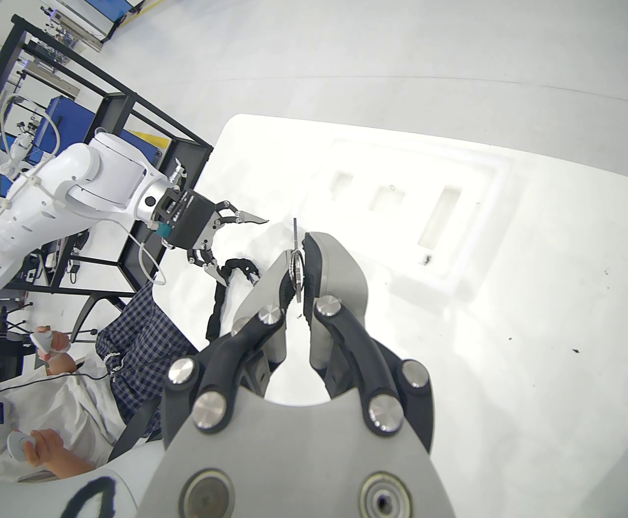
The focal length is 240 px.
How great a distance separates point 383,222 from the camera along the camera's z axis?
14.95 inches

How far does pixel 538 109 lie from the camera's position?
81.0cm

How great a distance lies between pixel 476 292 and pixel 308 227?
289mm

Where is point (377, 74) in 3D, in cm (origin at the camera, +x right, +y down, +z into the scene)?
(37.3, -91.9, 118.0)

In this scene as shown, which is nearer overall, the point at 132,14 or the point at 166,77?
the point at 166,77

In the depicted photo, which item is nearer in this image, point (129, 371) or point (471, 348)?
point (471, 348)

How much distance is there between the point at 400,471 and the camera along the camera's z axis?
48 millimetres

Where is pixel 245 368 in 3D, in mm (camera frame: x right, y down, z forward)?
(-19, 37, 73)

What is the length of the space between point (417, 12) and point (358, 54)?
370mm

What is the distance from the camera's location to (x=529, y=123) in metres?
0.820

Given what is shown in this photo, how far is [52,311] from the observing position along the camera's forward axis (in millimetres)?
2691

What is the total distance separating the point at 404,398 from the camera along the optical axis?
6.5 cm

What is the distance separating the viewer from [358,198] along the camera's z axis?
40.9cm

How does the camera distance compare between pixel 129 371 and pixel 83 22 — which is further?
pixel 83 22

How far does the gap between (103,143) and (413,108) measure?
119.0 cm

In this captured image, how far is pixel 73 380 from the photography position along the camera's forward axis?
0.686 m

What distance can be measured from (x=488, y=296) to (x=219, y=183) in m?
0.641
